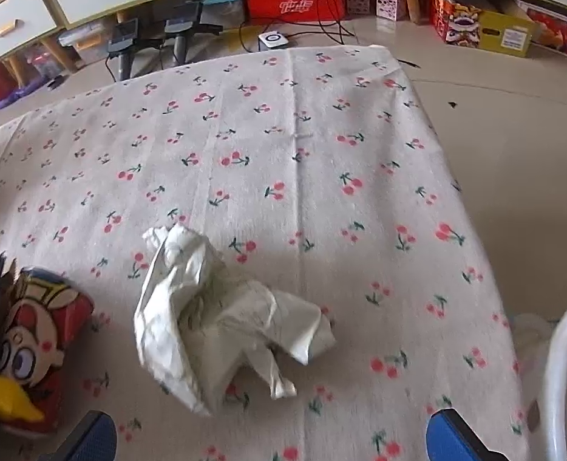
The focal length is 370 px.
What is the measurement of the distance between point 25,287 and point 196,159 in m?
0.141

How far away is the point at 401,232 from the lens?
8.28 inches

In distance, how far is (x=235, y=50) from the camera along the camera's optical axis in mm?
952

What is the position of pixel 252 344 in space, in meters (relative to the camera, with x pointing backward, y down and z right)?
(-0.154, 0.048, -0.013)

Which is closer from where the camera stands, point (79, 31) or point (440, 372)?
point (440, 372)

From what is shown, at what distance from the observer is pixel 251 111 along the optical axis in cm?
27.6

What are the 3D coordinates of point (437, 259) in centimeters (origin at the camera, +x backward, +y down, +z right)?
(-19.9, 1.3, 8.7)

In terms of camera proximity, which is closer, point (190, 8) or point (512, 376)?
point (512, 376)

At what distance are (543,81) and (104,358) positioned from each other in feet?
3.836

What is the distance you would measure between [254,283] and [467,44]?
1.070 meters

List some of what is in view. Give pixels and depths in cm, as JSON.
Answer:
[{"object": "crumpled white paper wad", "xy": [222, 317], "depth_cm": 15.2}, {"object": "red cartoon snack bag", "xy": [34, 347], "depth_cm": 14.7}]

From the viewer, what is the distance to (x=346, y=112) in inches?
10.49

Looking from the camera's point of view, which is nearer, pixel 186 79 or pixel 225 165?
pixel 225 165

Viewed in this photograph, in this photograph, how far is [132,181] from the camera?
0.254 meters

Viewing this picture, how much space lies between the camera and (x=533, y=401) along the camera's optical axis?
0.525 feet

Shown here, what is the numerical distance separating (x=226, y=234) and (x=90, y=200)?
0.118m

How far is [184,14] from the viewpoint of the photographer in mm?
911

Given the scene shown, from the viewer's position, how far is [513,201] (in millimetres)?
596
